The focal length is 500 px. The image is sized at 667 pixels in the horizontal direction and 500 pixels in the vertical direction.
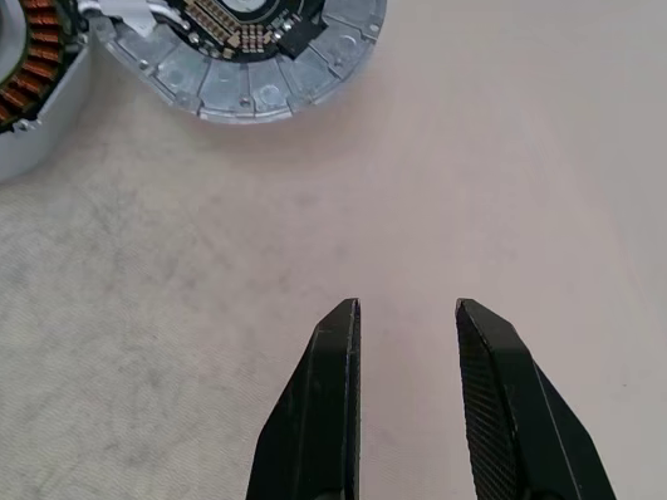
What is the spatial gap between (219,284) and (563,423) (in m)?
0.127

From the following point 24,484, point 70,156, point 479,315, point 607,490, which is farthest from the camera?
point 70,156

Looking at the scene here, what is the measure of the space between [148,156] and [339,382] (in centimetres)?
12.8

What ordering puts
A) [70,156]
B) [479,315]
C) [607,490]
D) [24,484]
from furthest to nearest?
1. [70,156]
2. [24,484]
3. [479,315]
4. [607,490]

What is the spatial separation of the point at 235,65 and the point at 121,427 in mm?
116

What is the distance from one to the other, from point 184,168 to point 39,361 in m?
0.075

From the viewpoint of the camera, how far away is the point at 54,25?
0.144 metres

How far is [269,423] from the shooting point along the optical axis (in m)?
0.071

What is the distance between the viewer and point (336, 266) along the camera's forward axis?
0.618 feet

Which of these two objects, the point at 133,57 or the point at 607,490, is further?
the point at 133,57

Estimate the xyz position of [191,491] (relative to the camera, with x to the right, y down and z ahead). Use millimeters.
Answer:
(-43, 73, 150)

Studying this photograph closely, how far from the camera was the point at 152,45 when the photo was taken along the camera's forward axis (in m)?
0.152

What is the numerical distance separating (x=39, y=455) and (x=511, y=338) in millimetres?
132

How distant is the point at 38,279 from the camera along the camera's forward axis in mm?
151

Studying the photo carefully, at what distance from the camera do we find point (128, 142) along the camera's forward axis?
0.556 feet

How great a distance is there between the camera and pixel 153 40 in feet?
0.498

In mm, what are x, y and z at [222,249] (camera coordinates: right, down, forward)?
(-39, 0, 176)

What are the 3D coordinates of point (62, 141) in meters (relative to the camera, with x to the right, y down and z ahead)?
(-0.087, -0.035, 0.161)

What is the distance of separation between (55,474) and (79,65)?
11.9cm

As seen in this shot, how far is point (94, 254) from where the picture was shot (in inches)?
6.23

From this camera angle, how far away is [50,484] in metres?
0.139

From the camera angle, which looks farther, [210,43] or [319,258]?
[319,258]

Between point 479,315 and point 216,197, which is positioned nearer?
point 479,315
